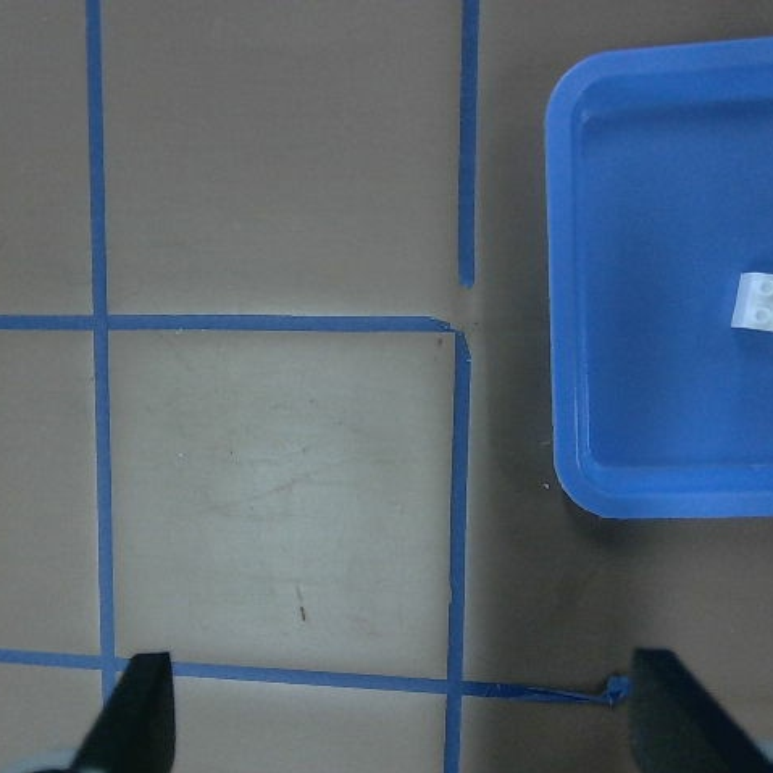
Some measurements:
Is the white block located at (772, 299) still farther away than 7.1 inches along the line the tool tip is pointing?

yes

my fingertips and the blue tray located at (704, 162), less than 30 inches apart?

yes

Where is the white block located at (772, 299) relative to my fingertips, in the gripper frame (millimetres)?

228 millimetres to the right, 79 millimetres up, 279 millimetres forward

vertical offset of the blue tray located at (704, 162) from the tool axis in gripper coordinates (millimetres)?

159 millimetres up

